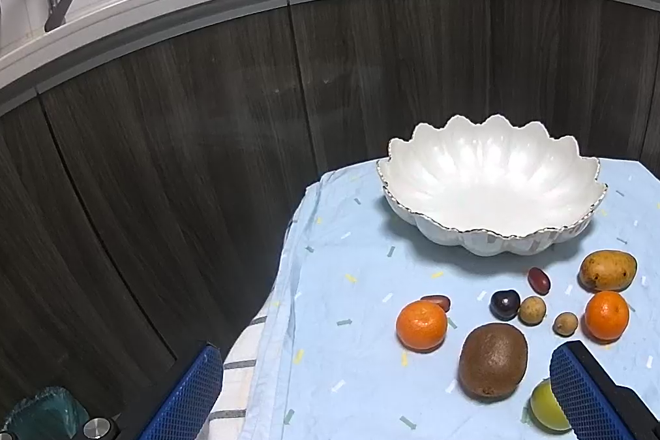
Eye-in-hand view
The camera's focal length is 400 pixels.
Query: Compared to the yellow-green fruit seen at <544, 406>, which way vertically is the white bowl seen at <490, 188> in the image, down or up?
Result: Up.
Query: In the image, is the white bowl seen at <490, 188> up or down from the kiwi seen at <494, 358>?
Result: Up.
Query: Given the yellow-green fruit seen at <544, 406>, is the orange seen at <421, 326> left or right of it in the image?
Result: Left.
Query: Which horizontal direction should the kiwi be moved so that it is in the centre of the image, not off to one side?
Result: Left.
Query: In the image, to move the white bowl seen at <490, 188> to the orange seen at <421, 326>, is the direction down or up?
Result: Down.
